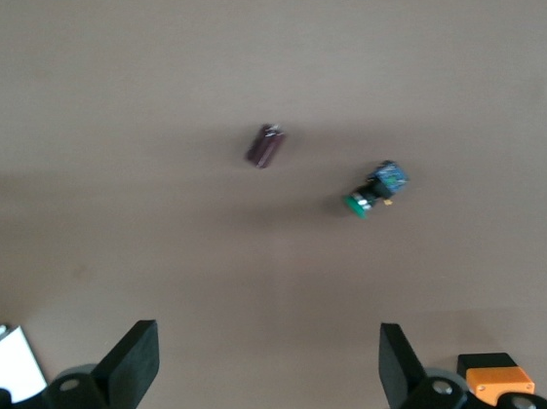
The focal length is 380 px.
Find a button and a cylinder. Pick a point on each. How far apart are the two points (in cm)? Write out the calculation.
Button: at (372, 191), depth ~ 48.0 cm
Cylinder: at (265, 147), depth ~ 46.4 cm
Difference in the image plane ~ 14.5 cm
Depth difference = 48.0 - 46.4 = 1.6 cm
Straight-line distance = sqrt(difference in the image plane**2 + depth difference**2) = sqrt(14.5**2 + 1.6**2) = 14.6 cm
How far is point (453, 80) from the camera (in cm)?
46.7
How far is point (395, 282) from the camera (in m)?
0.532
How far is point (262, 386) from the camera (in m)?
0.571
